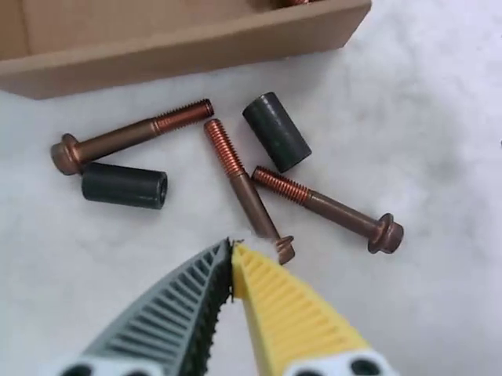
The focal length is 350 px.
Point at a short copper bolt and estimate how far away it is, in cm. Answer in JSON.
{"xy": [70, 154], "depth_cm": 16.1}
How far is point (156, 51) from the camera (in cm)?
14.1
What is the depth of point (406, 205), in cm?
18.3
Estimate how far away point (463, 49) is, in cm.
18.8
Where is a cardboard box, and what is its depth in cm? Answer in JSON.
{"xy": [103, 46], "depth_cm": 13.7}
